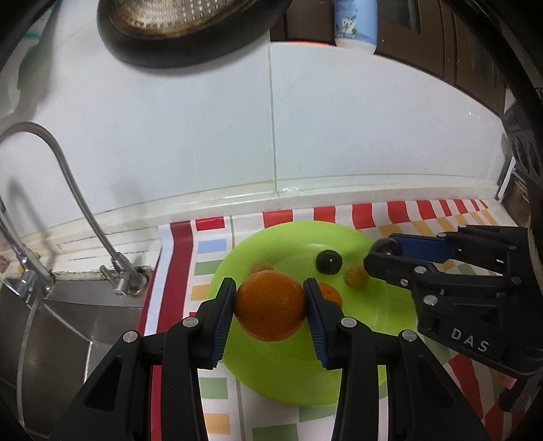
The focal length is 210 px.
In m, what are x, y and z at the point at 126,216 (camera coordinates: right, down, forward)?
(-0.224, -0.021, 0.273)

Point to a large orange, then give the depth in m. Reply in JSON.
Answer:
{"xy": [270, 304], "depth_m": 0.095}

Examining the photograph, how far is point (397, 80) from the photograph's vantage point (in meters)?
0.190

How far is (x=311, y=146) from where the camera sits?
0.831 ft

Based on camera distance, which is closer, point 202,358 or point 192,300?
point 202,358

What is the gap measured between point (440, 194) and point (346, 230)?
0.867ft

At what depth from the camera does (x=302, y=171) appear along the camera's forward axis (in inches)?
10.95

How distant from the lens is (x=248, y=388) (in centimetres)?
14.5

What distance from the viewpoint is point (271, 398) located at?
0.126 m

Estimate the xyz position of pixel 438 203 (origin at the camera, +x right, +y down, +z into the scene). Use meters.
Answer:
(0.342, -0.054, 0.315)

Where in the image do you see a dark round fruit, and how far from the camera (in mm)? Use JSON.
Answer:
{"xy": [328, 262], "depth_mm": 218}

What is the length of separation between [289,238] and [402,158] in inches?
9.15

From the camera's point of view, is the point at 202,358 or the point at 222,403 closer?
the point at 202,358

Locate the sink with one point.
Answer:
(51, 326)

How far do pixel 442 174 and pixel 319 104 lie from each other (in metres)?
0.308

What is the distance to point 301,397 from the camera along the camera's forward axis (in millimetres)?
125

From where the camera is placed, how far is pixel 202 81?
0.180m

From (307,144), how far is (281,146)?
1.33 inches

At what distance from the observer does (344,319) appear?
0.077 meters

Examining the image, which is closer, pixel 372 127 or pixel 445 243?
pixel 445 243

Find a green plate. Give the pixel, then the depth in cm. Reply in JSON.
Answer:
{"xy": [390, 326], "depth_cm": 16.6}
